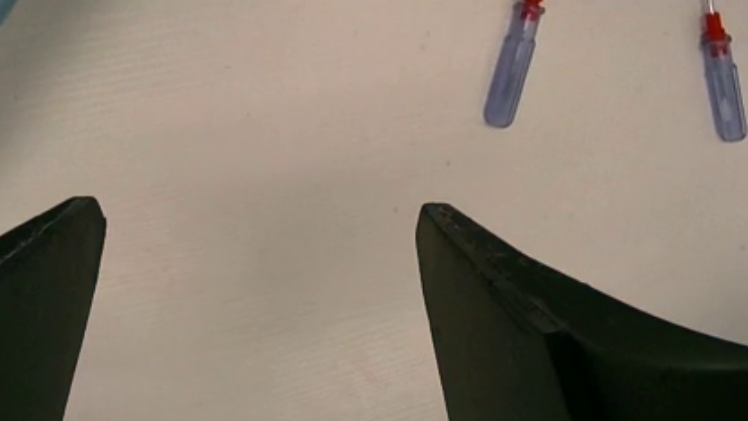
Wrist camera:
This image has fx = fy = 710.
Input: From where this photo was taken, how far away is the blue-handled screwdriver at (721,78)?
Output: Approximately 0.416 meters.
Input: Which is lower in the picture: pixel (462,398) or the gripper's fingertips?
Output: Pixel (462,398).
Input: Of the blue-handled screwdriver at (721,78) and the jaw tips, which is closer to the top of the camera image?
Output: The blue-handled screwdriver at (721,78).
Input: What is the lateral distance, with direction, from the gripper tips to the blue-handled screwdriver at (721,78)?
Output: Right by 0.264 meters.
